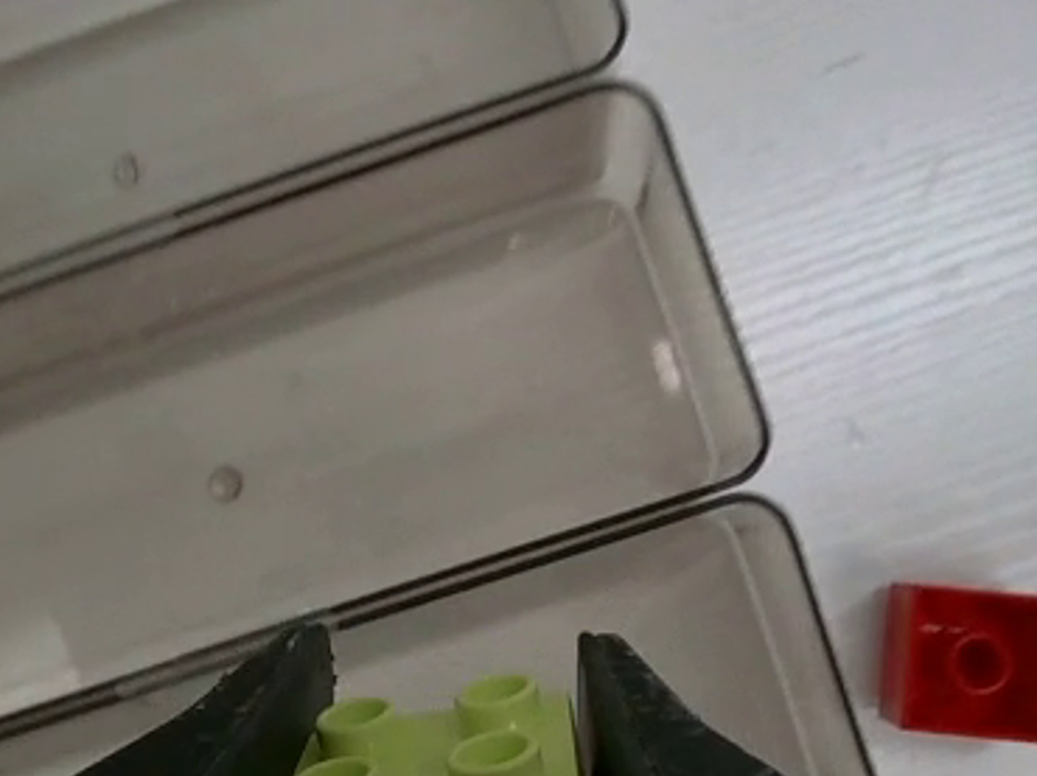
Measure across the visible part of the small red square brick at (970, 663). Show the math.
Actual size ≈ 3.1 cm
Endpoints: (964, 733), (977, 588)
Size in the image = √((977 - 964)² + (733 - 588)²) = 146 px
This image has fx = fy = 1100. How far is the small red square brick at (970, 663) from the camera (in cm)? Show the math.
Depth = focal length × actual size / size in the image = 1100 × 3.1 / 146 = 23.4 cm
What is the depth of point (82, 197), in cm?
26.6
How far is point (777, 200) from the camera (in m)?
0.257
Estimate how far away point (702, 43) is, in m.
0.259
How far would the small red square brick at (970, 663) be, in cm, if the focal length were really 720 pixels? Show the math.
Depth = focal length × actual size / size in the image = 720 × 3.1 / 146 = 15.3 cm
